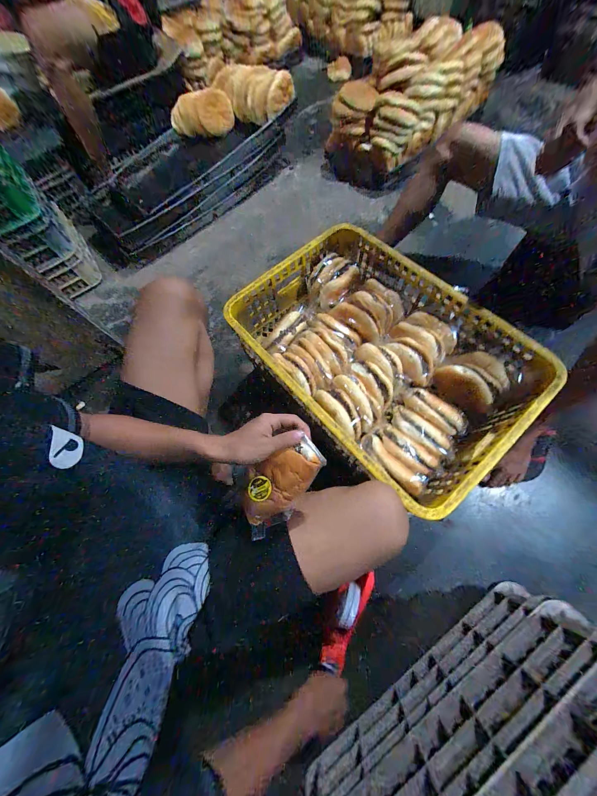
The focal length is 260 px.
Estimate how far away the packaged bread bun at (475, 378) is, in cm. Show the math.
Opposite edges: (431, 382), (509, 382)
True size ≈ 18.4 cm
Apparent size = 509 - 431 = 78 px
Distance from the camera = focal length × true size / apparent size = 260 × 18.4 / 78 = 61.3 cm
